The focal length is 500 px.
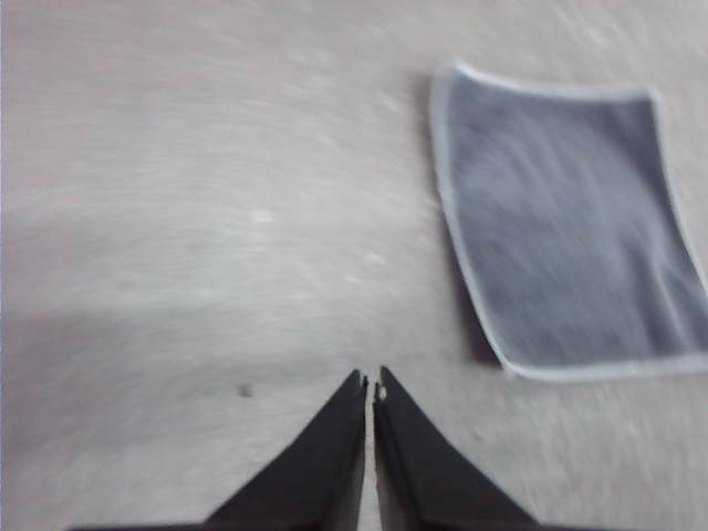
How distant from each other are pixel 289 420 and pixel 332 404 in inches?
6.96

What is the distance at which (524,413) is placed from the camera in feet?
1.05

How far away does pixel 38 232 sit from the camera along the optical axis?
0.27 metres

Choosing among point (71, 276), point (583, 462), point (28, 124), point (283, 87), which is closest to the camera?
point (71, 276)

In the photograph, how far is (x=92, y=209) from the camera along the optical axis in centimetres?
28.2

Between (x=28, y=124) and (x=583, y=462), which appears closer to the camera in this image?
(x=28, y=124)

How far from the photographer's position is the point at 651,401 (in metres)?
0.35

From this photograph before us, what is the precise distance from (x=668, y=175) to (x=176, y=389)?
17.78 inches

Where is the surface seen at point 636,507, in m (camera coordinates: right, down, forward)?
(0.169, 0.153, 0.318)

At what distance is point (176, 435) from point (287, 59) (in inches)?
10.63

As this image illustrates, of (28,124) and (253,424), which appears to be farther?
(28,124)

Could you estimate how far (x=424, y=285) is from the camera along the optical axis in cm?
33.3

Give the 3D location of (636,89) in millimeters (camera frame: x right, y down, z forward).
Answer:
(269, -177, 508)

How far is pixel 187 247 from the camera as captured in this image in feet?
0.96

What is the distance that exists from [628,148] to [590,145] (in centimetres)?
4.4

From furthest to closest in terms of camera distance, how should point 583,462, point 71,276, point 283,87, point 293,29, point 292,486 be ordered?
point 293,29 > point 283,87 > point 583,462 > point 71,276 > point 292,486

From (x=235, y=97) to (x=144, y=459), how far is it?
0.762ft

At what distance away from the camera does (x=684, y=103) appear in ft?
1.73

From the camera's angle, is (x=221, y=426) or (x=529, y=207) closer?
(x=221, y=426)

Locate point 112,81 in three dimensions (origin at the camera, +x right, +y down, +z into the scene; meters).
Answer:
(-0.161, -0.116, 0.319)

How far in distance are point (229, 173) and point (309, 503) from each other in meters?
0.28

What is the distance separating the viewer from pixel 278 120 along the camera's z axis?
0.35 meters

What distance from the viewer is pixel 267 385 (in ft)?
0.90
